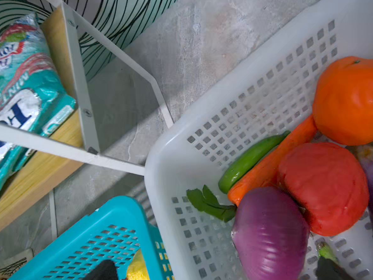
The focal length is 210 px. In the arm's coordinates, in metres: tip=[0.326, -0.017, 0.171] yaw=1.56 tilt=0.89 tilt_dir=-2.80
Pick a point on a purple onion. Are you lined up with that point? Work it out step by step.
Purple onion: at (270, 238)
Going straight down, the gripper lands at: (250, 255)
Error right in the picture ≈ 0.016 m
Error up in the picture ≈ 0.011 m
Picture right, in the arm's axes = (cos(yaw), sin(yaw)) = (cos(1.56), sin(1.56)) = (0.011, 1.000)
Picture up, in the arm's axes = (-sin(yaw), cos(yaw)) = (-1.000, 0.011)
Move = error right × picture right + error up × picture up = 0.016 × (0.011, 1.000) + 0.011 × (-1.000, 0.011) = (-0.011, 0.016) m
New position = tip + move = (0.326, -0.017) + (-0.011, 0.016) = (0.315, -0.001) m
Distance to move = √((-0.011)² + 0.016²) = 0.019 m
Lined up (within 0.02 m)? 0.019 < 0.02, so yes
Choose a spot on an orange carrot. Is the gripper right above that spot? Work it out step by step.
Orange carrot: at (270, 162)
Going straight down, the gripper lands at: (250, 255)
Error right in the picture ≈ 0.013 m
Error up in the picture ≈ 0.079 m
Picture right, in the arm's axes = (cos(yaw), sin(yaw)) = (cos(1.56), sin(1.56)) = (0.011, 1.000)
Picture up, in the arm's axes = (-sin(yaw), cos(yaw)) = (-1.000, 0.011)
Move = error right × picture right + error up × picture up = 0.013 × (0.011, 1.000) + 0.079 × (-1.000, 0.011) = (-0.079, 0.014) m
New position = tip + move = (0.326, -0.017) + (-0.079, 0.014) = (0.247, -0.003) m
Distance to move = √((-0.079)² + 0.014²) = 0.080 m
Lined up (within 0.02 m)? 0.080 ≥ 0.02, so no
